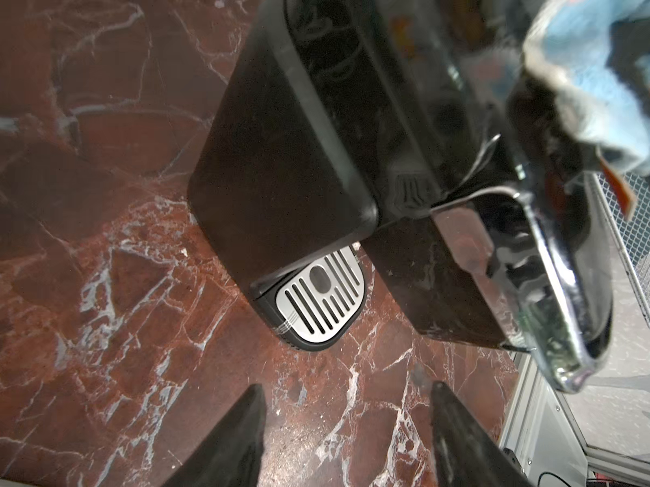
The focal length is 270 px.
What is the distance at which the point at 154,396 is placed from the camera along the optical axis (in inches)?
8.50

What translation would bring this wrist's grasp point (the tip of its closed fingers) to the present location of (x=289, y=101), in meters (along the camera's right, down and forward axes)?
(-0.022, -0.102, 0.014)

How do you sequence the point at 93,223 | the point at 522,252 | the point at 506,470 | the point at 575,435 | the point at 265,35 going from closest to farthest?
1. the point at 506,470
2. the point at 522,252
3. the point at 265,35
4. the point at 93,223
5. the point at 575,435

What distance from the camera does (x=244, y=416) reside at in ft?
0.257

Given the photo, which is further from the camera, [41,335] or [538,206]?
[41,335]

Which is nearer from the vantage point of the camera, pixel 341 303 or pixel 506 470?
pixel 506 470

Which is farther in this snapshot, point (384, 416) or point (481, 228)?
point (384, 416)

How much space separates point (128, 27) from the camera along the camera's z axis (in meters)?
0.259

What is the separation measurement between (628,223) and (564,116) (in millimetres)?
313

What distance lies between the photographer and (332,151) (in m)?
0.105

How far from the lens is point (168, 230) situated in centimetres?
24.3

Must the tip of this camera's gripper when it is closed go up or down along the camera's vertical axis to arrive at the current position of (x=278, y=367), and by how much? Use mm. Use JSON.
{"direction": "down", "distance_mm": 60}

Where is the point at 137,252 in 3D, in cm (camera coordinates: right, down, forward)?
(-14.7, 0.6, 22.9)

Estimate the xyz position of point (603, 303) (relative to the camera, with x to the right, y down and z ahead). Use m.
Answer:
(0.113, 0.023, 0.101)

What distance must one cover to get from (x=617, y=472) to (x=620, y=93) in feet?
2.663

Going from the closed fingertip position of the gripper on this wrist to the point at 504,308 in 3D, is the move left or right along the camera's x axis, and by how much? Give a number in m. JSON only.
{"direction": "right", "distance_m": 0.058}

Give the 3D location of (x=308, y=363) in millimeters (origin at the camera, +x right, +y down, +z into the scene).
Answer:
(-15, 114, 281)

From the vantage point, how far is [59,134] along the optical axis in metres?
0.219

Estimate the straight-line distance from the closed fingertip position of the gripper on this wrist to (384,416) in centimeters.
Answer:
26.8

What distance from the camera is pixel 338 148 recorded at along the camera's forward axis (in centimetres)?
10.4

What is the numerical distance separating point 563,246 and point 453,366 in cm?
37.1

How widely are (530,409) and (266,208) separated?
600 millimetres

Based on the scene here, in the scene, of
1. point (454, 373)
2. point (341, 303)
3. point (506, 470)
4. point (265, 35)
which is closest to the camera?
point (506, 470)

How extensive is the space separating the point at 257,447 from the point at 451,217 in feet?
0.308

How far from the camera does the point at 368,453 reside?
0.964 ft

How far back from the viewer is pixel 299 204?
0.133m
